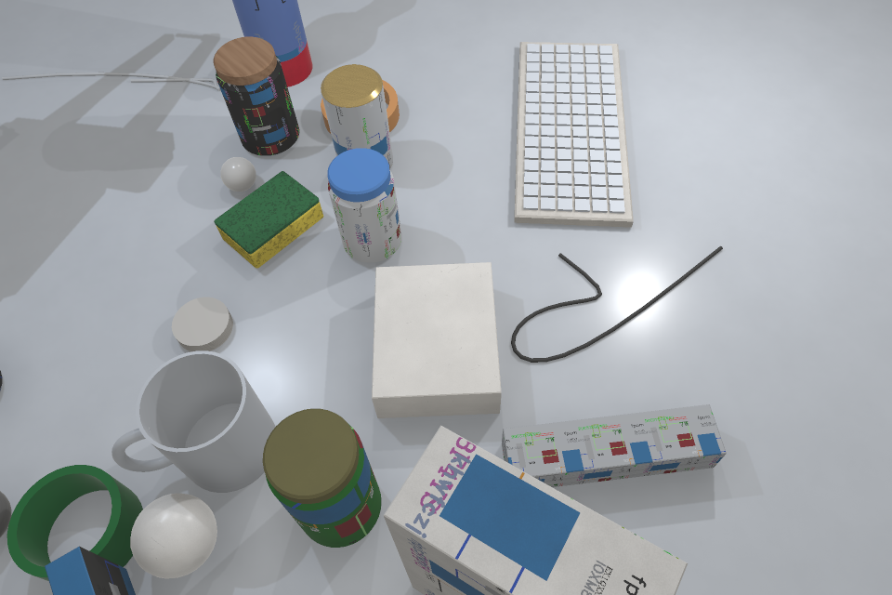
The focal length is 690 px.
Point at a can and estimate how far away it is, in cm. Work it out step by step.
Location: (357, 110)
Opposite edges: (328, 122), (387, 114)
Span in pixels = √((387 - 328)² + (122 - 114)²) = 60 px
Actual span ≈ 6.4 cm
Distance from the camera = focal length · actual span / span in pixels = 690 · 6.4 / 60 = 73.6 cm
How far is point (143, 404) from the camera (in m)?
0.561
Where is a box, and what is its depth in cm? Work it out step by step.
Location: (616, 446)
Opposite edges: (610, 416), (617, 478)
Span in pixels = √((617 - 610)² + (478 - 416)²) = 62 px
Actual span ≈ 5.4 cm
Distance from the camera = focal length · actual span / span in pixels = 690 · 5.4 / 62 = 60.1 cm
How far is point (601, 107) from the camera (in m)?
0.850
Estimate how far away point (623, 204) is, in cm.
76.2
